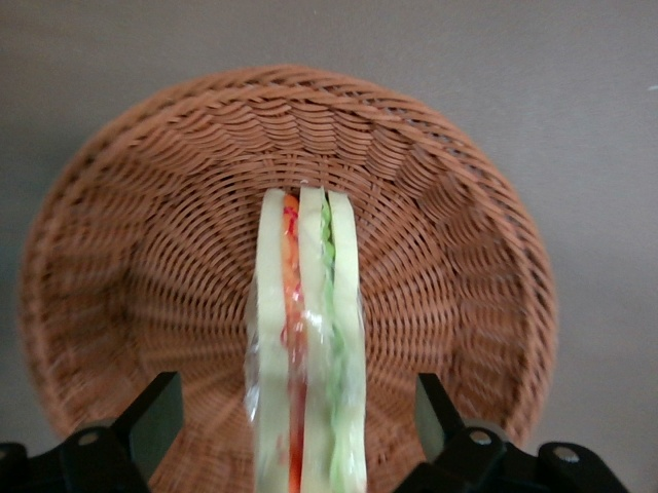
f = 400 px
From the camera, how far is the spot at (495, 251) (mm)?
211
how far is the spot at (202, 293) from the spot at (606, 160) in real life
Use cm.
26.6
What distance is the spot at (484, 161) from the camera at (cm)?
19.0
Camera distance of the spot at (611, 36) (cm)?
22.6
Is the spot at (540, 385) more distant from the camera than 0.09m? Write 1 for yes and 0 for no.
1
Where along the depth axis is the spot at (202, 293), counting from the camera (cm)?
26.1
